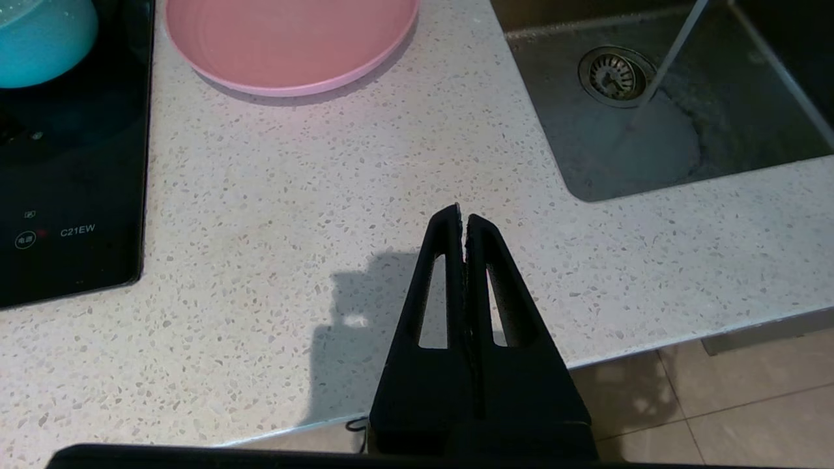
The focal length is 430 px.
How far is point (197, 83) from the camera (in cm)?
32.8
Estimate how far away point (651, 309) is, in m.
0.266
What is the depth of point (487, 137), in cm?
31.3
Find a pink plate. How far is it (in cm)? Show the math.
Location: (276, 47)
Edges: (177, 48), (395, 48)
Size in pixels = 395 − 177 = 218 px
True size ≈ 15.9 cm
Depth = focal length × true size / size in pixels = 430 × 15.9 / 218 = 31.4 cm
